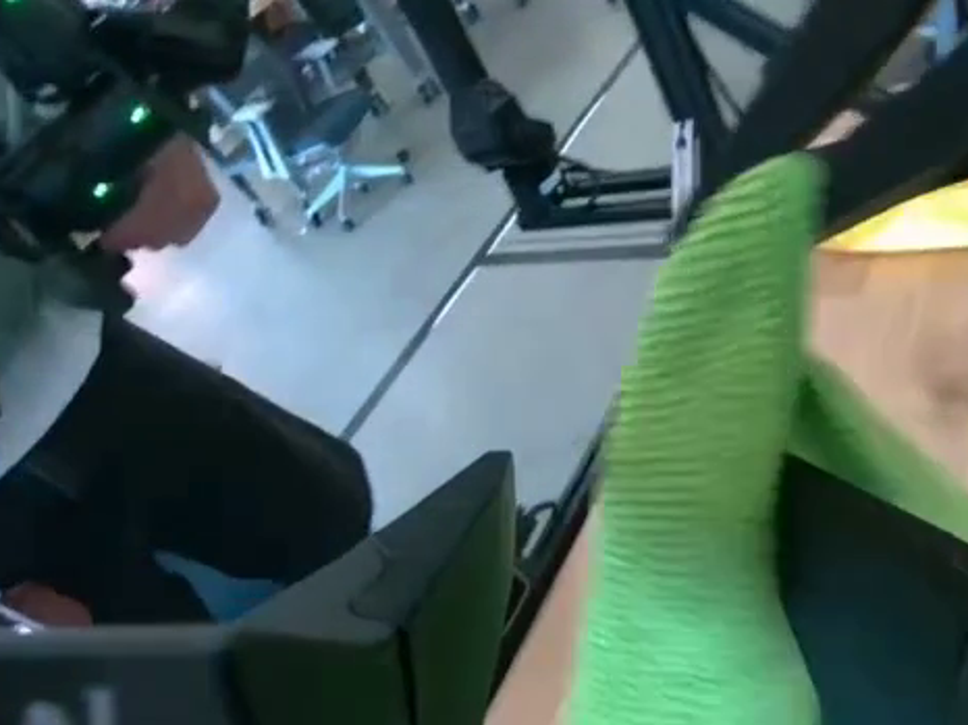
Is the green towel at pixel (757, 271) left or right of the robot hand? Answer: right
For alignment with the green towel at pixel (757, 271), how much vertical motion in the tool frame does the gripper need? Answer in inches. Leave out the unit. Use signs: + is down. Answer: -1.4
